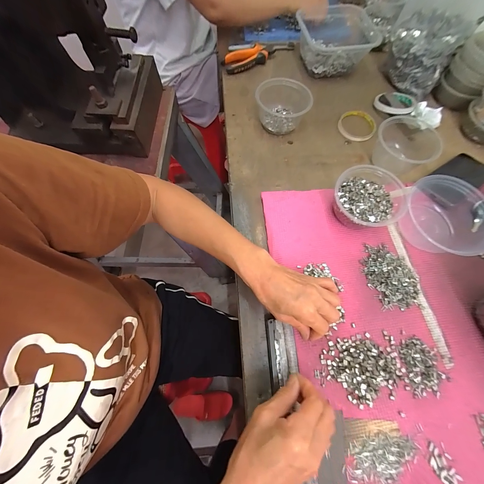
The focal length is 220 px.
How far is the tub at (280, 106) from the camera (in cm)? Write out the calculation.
Endpoints: (255, 101), (313, 101)
Actual span ~ 12.6 cm
Apparent span = 313 - 255 = 58 px
Depth = focal length * actual span / apparent span = 220 * 12.6 / 58 = 47.8 cm
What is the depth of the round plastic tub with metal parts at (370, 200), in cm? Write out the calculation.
Endpoints: (333, 196), (407, 196)
Actual span ~ 12.9 cm
Apparent span = 407 - 333 = 74 px
Depth = focal length * actual span / apparent span = 220 * 12.9 / 74 = 38.4 cm
